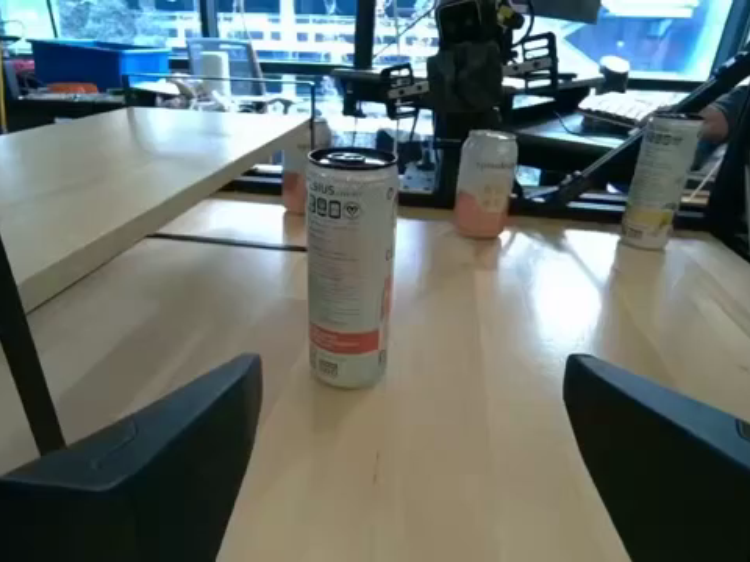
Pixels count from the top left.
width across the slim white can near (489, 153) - 0.062 metres
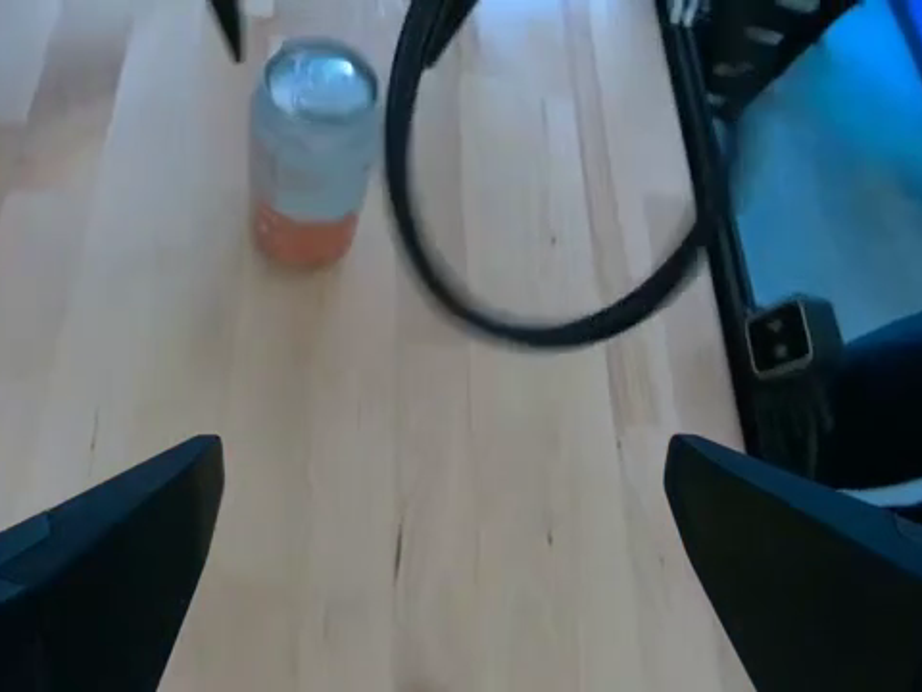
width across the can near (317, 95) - 0.063 metres
